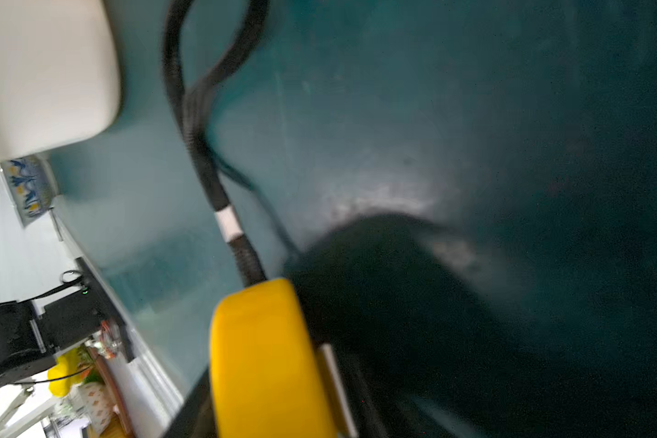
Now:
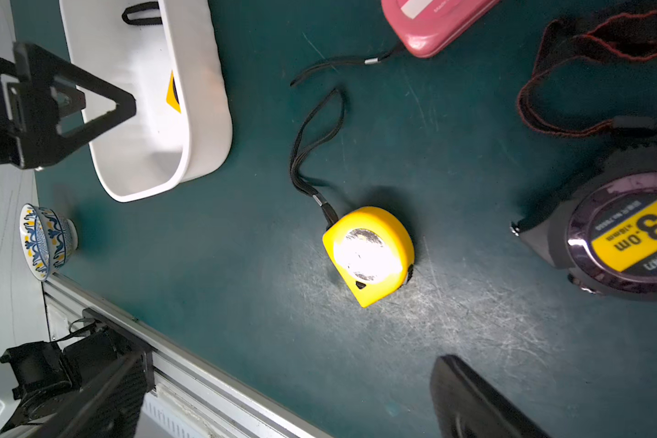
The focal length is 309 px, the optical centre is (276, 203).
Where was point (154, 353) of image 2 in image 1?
[126, 328]
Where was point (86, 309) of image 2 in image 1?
[78, 259]
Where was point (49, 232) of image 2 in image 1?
[12, 179]
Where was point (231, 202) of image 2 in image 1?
[142, 176]
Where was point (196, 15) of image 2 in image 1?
out of view
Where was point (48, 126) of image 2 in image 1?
moved
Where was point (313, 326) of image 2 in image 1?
hidden
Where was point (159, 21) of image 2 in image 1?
out of view
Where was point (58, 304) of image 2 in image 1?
[64, 244]
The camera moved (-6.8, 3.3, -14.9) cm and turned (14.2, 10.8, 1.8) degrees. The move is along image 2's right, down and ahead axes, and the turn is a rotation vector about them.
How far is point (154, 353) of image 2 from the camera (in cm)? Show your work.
Match in image 1: (126, 328)
Lens distortion: small, but non-square pixels can throw off triangulation
Depth by eye ≈ 43.5 cm
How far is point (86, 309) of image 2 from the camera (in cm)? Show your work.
Match in image 1: (78, 259)
Lens distortion: small
Corrected for the turn = (78, 259) rotated by (-14.2, -10.8, -1.8) degrees = (-38, 371)
Parallax in x = -38 - 86 = -124 px
Pixels from centre = -38 - 276 = -314 px
Depth = (focal length · move right - pixels from centre · move ahead) / parallax = (309 · (-6.8) - (-314) · (-14.9)) / (-124) = (-2101.2 - 4678.6) / (-124) = -6779.8 / (-124) = 54.7 cm
